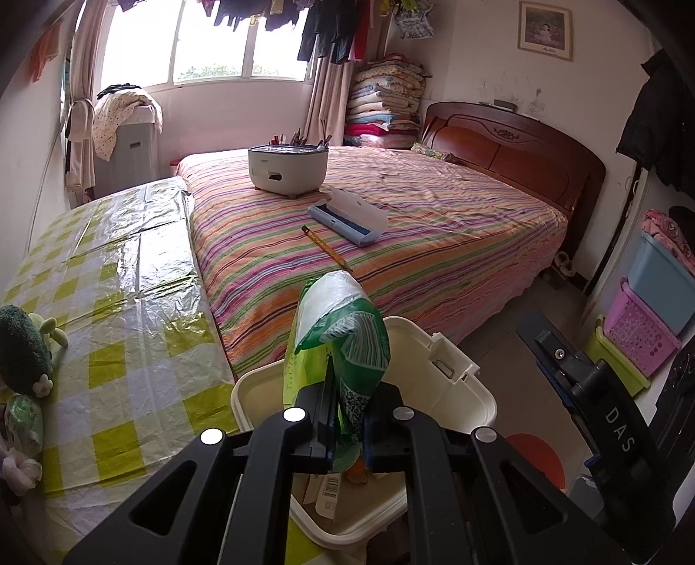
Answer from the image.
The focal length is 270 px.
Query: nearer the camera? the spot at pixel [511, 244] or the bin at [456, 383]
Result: The bin at [456, 383]
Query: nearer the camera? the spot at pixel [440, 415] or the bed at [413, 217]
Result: The spot at pixel [440, 415]
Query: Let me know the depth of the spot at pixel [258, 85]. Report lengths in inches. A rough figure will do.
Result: 75 inches
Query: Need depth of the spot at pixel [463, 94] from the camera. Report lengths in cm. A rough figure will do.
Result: 171 centimetres
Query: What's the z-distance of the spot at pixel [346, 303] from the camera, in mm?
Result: 92 millimetres
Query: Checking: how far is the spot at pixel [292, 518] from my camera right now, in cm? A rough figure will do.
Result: 13 centimetres
